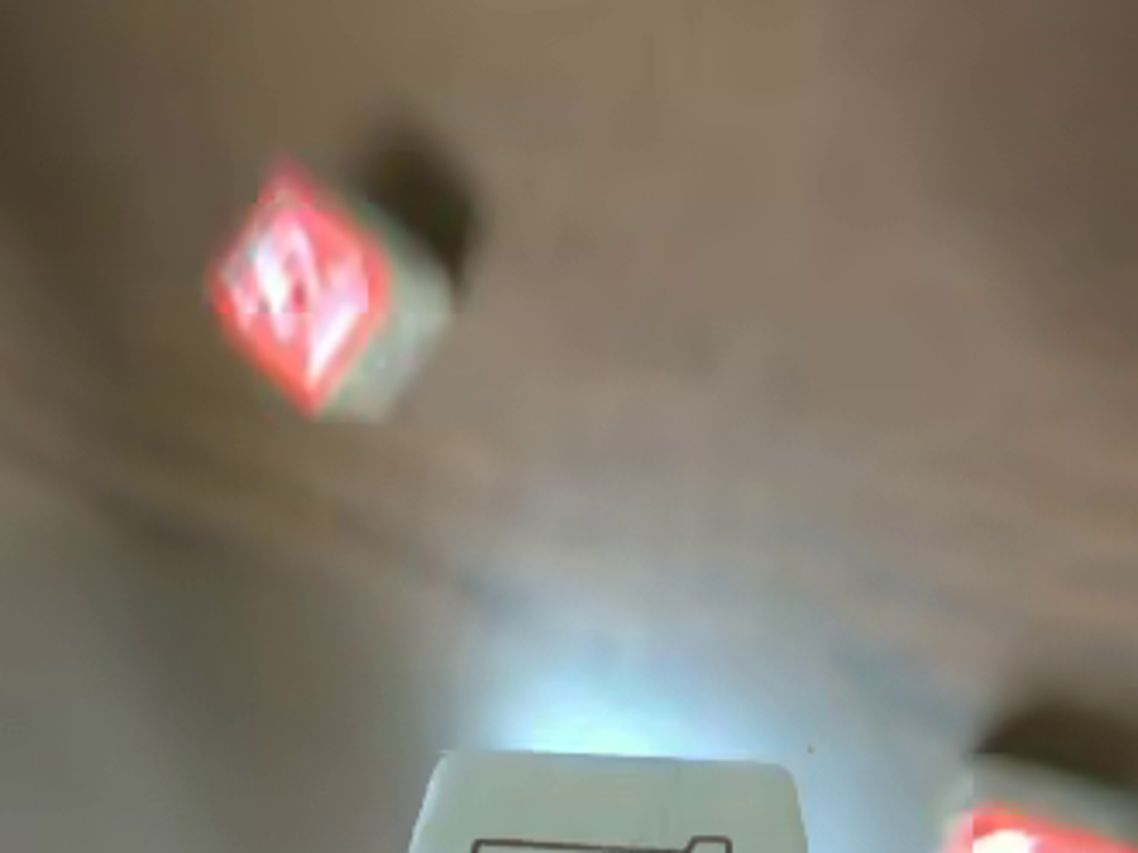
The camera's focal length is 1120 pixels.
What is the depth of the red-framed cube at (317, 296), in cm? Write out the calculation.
Real size ~ 4.2 cm
Opposite edges: (232, 239), (418, 363)
Size in the image = sqrt((418 - 232)**2 + (363 - 239)**2) = 224 px
Distance from the camera = focal length * real size / size in the image = 1120 * 4.2 / 224 = 21.0 cm
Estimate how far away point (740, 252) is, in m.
0.214
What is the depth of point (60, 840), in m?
0.287
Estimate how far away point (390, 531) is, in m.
0.245
